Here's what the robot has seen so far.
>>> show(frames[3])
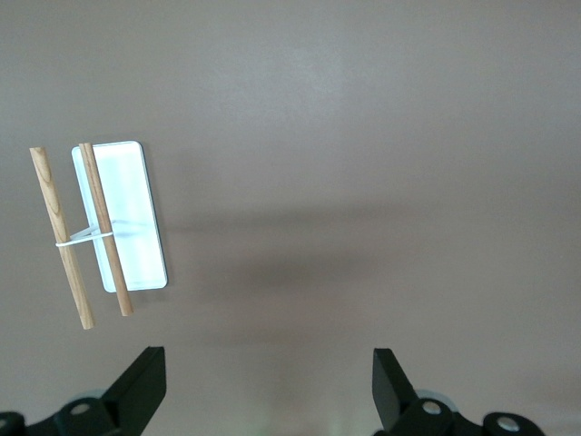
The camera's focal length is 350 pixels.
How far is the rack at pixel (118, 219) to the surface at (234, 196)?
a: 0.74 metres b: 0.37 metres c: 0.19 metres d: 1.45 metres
c
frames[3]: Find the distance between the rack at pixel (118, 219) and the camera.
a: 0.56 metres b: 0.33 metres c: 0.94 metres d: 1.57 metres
a
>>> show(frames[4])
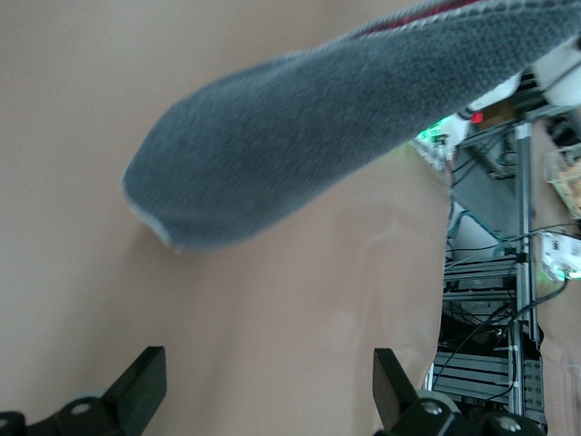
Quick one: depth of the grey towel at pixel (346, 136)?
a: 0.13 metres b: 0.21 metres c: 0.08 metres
b
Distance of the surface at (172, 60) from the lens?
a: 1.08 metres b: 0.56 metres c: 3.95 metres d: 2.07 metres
b
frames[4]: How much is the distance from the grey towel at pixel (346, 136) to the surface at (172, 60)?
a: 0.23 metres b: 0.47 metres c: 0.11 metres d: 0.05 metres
b
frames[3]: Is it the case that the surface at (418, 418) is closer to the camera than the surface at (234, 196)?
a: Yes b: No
a
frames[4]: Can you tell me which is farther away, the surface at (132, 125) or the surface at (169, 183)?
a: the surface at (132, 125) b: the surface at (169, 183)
a
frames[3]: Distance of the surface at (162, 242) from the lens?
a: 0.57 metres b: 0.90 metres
a
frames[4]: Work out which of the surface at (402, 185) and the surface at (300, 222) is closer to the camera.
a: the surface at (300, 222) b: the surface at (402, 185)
a
